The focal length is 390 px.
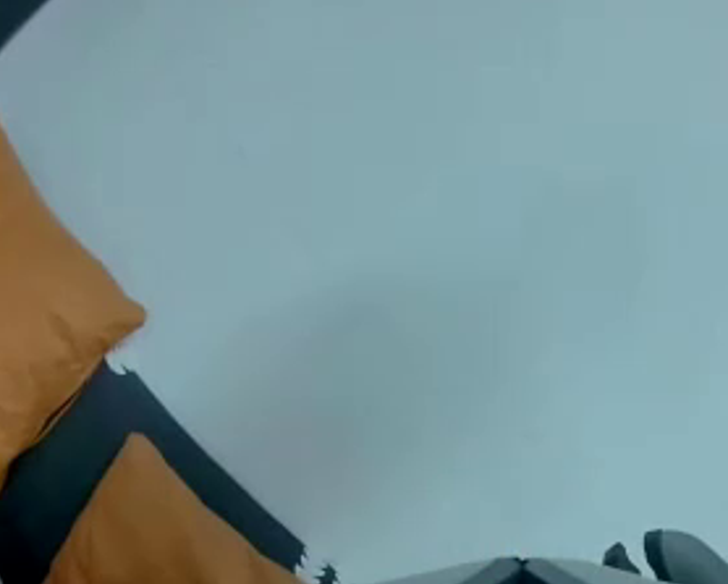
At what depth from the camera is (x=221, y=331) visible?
58.5cm

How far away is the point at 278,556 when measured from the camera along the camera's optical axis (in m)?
0.534

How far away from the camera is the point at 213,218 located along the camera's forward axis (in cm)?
58.3

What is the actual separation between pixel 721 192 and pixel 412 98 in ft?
1.854

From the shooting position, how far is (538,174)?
54.9 cm

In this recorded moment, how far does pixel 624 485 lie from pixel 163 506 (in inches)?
28.02

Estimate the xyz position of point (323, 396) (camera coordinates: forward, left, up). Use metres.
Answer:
(0.577, 0.062, -0.147)

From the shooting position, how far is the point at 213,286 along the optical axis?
0.586 m

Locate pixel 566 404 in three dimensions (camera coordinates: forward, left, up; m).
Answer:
(0.551, -0.315, -0.177)

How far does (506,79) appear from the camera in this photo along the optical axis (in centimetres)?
54.8

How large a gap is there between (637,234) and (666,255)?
0.228ft

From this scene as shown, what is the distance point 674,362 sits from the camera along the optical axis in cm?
53.5

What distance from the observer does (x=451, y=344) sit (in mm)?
564

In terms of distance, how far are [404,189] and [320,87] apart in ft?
0.615

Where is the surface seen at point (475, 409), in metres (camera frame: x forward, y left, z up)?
(0.562, -0.160, -0.177)

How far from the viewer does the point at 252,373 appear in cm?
58.4

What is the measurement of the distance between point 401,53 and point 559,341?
1.604 feet

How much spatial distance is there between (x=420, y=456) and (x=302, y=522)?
0.216 m
